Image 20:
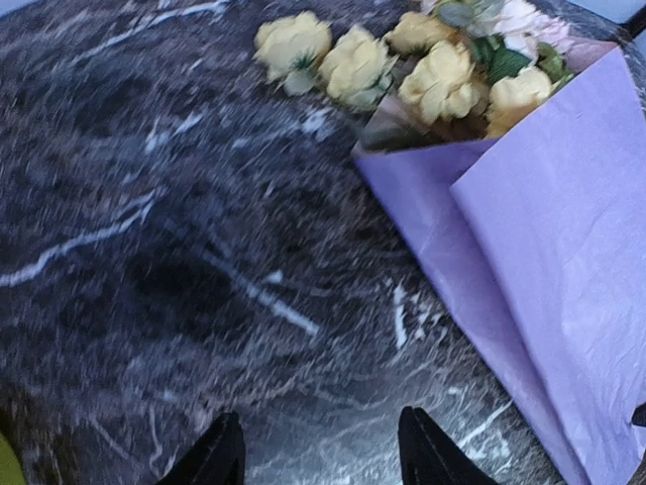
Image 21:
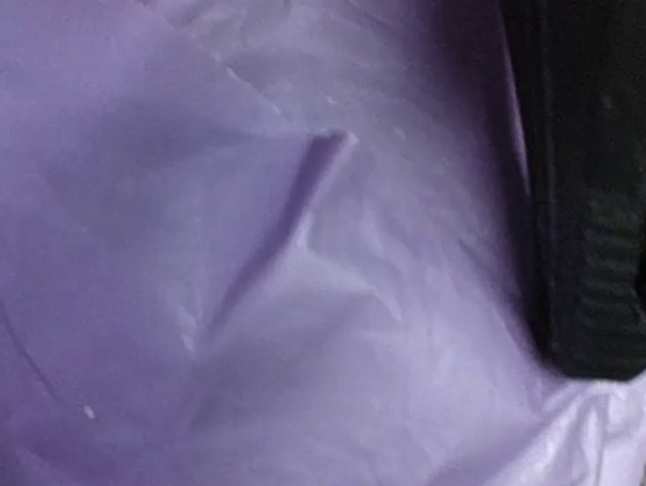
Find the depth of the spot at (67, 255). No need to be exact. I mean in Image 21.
95mm.
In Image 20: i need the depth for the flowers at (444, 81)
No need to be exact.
208mm.
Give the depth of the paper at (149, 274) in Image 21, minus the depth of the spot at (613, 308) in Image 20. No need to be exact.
-64mm.
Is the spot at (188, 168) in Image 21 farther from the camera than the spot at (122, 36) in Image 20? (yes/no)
No.
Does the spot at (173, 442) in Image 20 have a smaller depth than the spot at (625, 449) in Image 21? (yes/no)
No.
